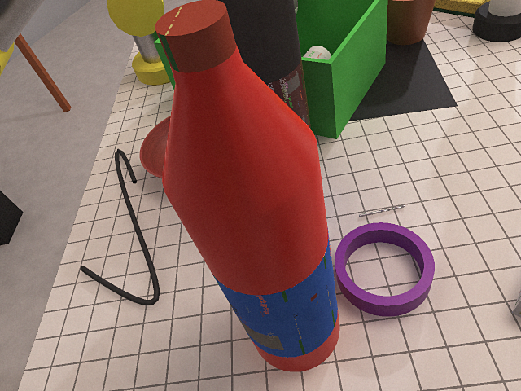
Q: Does the point at 393,180 fall at a range of less than 60cm from the camera?
A: Yes
Q: Of the two, the bottle at 248,191 and the point at 366,37, which is closest to the camera?
A: Pretty sure it's the bottle at 248,191.
Q: How far into the scene is the point at 277,75, counting from the camera, in centimetres?
A: The depth is 39.2cm.
